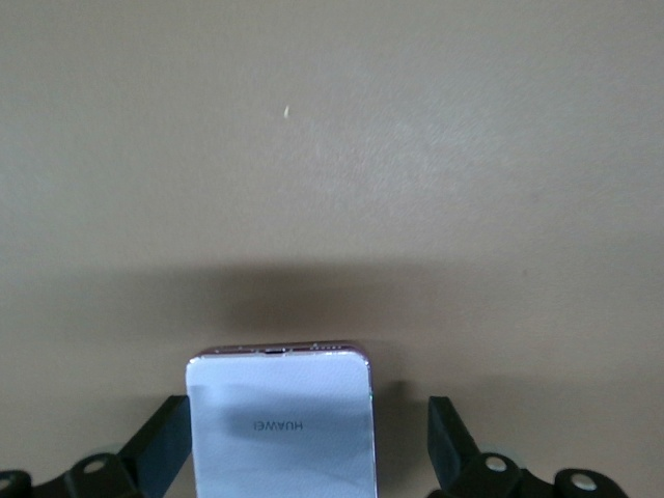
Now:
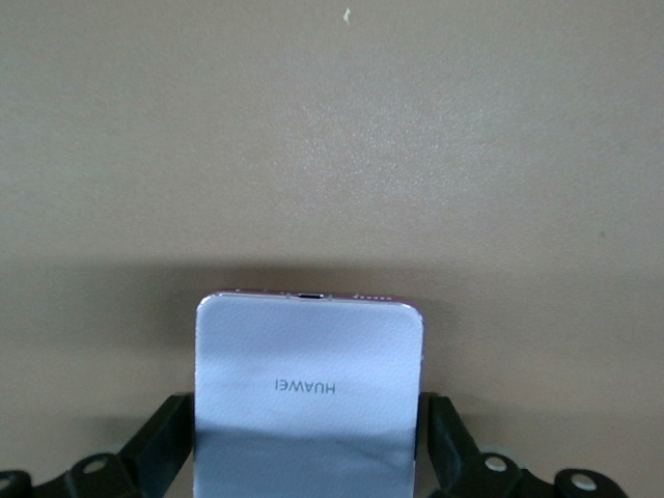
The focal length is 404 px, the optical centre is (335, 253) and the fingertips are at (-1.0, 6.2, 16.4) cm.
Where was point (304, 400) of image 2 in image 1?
[278, 436]
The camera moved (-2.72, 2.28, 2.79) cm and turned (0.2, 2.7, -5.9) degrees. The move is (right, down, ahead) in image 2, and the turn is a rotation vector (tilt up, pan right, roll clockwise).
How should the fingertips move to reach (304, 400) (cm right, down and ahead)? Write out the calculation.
In image 1: (278, 436)
Lens distortion: small
Corrected for the turn = (278, 436) rotated by (-0.2, -2.7, 5.9) degrees = (240, 431)
Shift in x = 240 - 304 = -64 px
Pixels from centre = 240 - 335 = -95 px
Depth = (focal length × move right - pixels from centre × move ahead) / shift = (404 × (-2.72) - (-95) × 2.79) / (-64) = (-1098.88 - (-265.05)) / (-64) = -833.83 / (-64) = 13.0 cm
Right of the camera = (x - centre x) × depth / focal length = (304 - 335) × 13.0 / 404 = -1.0 cm
Down from the camera = (y - centre y) × depth / focal length = (400 - 253) × 13.0 / 404 = 4.7 cm
From the fingertips = (right, down, depth) - fingertips = (-1.0, 4.7, 13.0) - (-1.0, 6.2, 16.4) = (0.0, -1.5, -3.4) cm
Would the fingertips close on that exact spot? maybe
